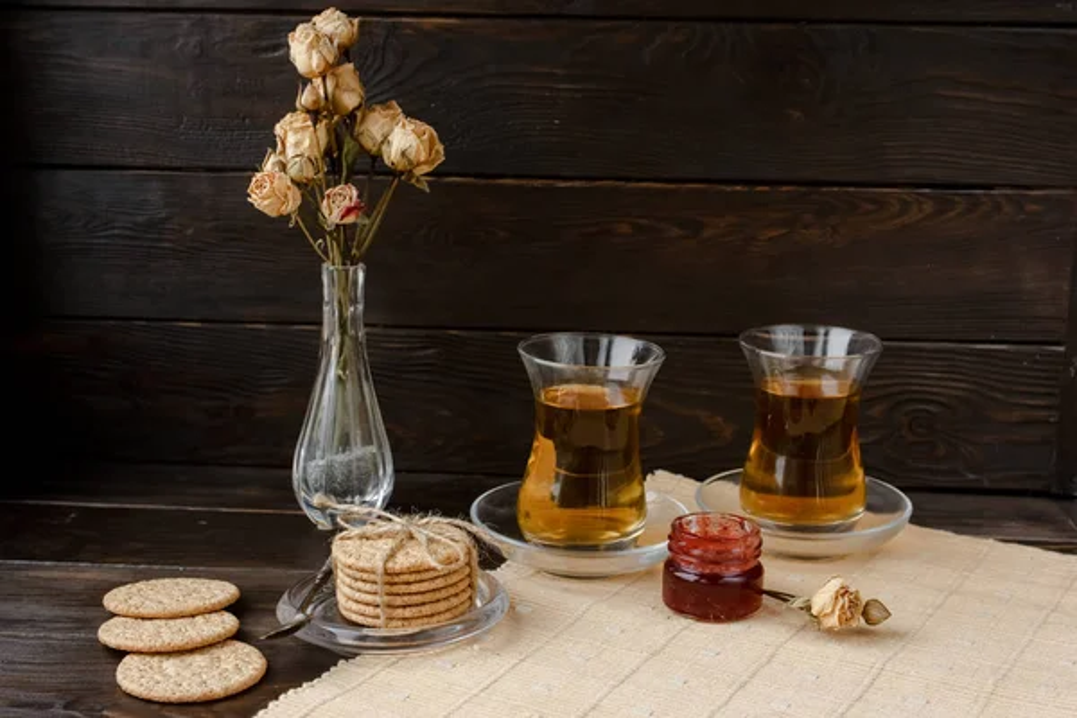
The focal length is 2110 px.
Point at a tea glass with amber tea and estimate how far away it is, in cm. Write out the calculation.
Position in the image: (586, 438)
Endpoints: (577, 548), (593, 334)
Span in pixels = sqrt((593 - 577)^2 + (548 - 334)^2) = 215 px
Physical span: about 11.4 cm
Depth = focal length * physical span / span in pixels = 2110 * 11.4 / 215 = 111.9 cm
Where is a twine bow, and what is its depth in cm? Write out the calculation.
Position in the image: (402, 537)
Endpoints: (315, 505), (499, 551)
Span in pixels = sqrt((499 - 315)^2 + (551 - 505)^2) = 190 px
Physical span: about 9.8 cm
Depth = focal length * physical span / span in pixels = 2110 * 9.8 / 190 = 108.8 cm
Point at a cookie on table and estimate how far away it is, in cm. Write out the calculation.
Position in the image: (192, 674)
Endpoints: (117, 681), (266, 665)
Span in pixels = sqrt((266 - 117)^2 + (681 - 665)^2) = 150 px
Physical span: about 7.3 cm
Depth = focal length * physical span / span in pixels = 2110 * 7.3 / 150 = 102.7 cm
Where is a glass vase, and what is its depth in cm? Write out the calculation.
Position in the image: (341, 411)
Endpoints: (332, 526), (345, 266)
Span in pixels = sqrt((345 - 332)^2 + (526 - 266)^2) = 260 px
Physical span: about 15.0 cm
Depth = focal length * physical span / span in pixels = 2110 * 15.0 / 260 = 121.7 cm
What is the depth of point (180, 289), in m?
1.367
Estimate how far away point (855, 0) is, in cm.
129.3
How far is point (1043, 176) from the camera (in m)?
1.315
